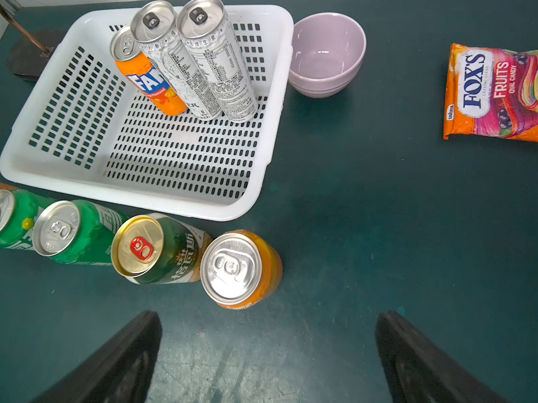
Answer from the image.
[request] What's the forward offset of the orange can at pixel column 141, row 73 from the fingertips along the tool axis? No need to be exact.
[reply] Roughly 11 inches.
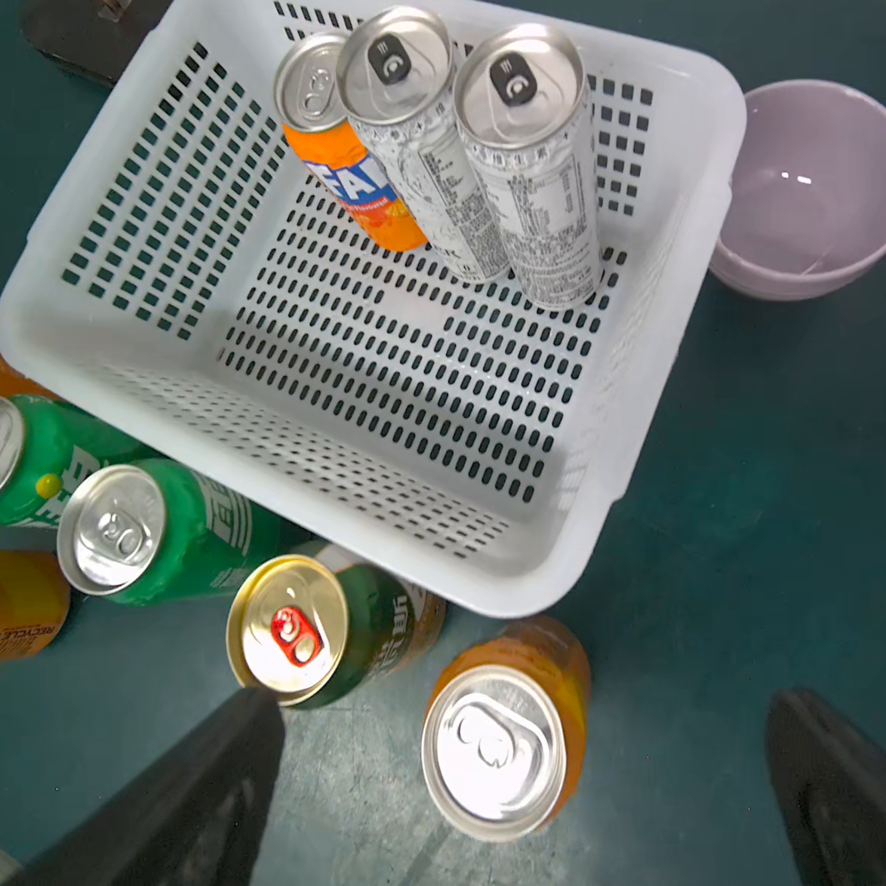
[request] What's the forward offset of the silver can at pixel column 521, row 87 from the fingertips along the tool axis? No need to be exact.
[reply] Roughly 7 inches.
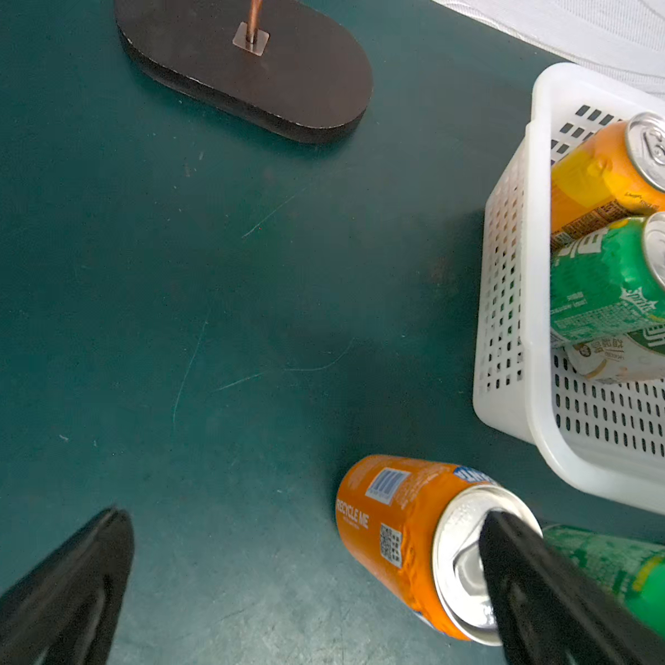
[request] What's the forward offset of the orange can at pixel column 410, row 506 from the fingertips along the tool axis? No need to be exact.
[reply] Roughly 2 inches.
